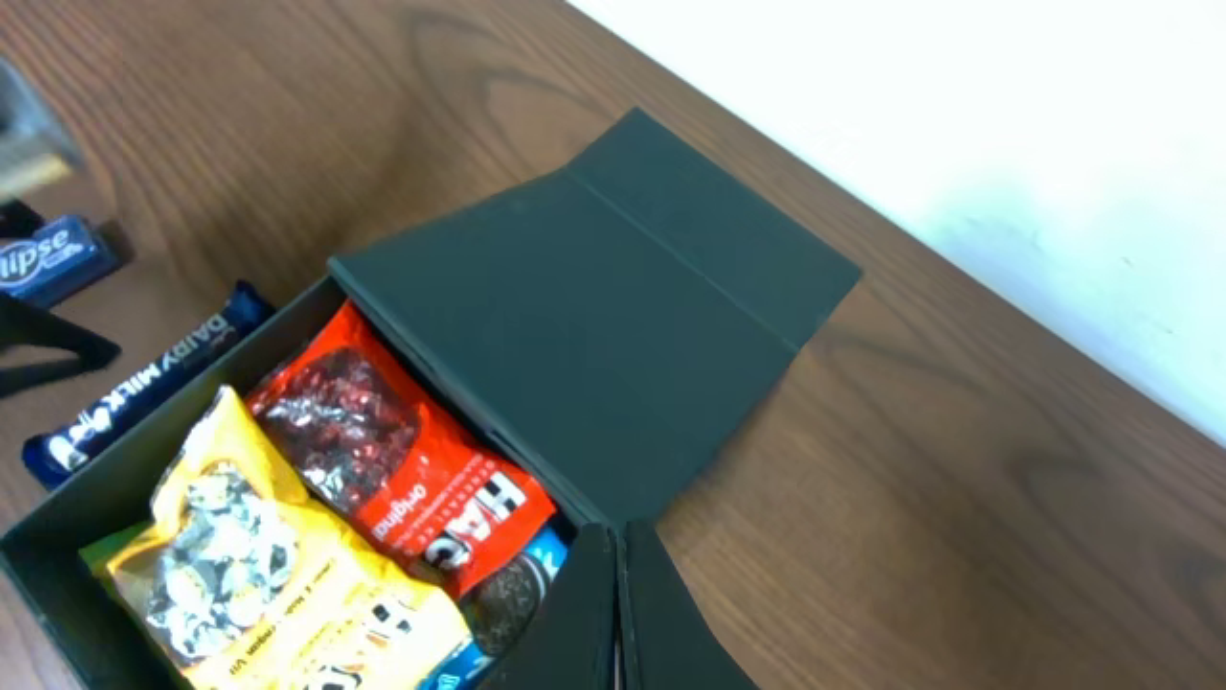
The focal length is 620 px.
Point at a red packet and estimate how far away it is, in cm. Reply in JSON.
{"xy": [441, 501], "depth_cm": 29.0}
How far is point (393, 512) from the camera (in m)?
0.285
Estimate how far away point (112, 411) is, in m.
0.333
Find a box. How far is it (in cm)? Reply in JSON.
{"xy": [602, 307], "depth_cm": 35.2}
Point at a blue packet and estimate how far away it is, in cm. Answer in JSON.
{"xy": [58, 451], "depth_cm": 32.7}
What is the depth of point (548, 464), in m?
0.273
